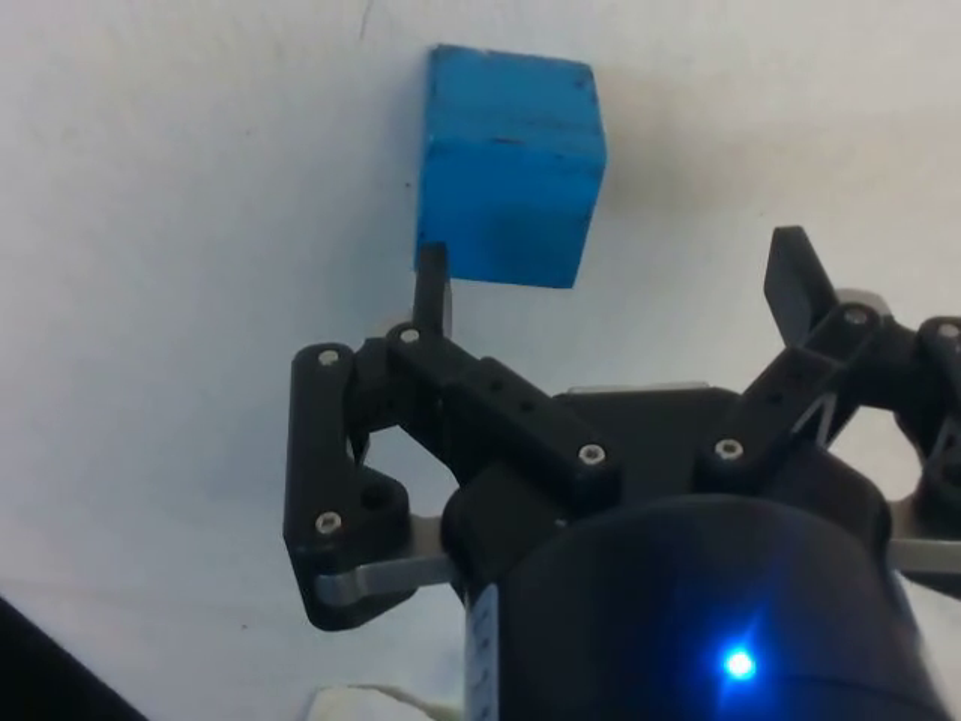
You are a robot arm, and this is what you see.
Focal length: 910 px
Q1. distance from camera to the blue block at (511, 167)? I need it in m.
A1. 0.249 meters

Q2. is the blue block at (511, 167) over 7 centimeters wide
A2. no

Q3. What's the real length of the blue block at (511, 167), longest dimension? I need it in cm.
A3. 6.9 centimeters

